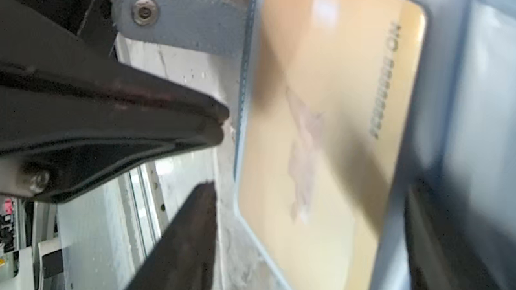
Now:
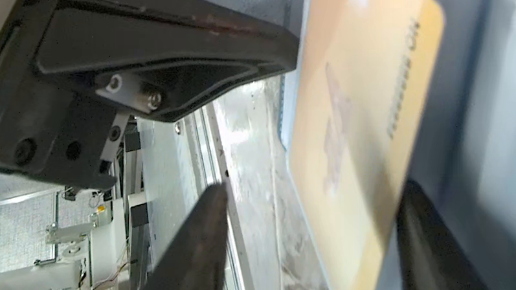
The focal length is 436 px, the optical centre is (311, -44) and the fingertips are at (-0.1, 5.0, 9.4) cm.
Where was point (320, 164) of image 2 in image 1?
[285, 189]
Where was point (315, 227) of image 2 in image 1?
[277, 254]
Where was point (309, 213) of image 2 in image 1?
[267, 241]
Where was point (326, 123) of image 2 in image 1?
[290, 146]
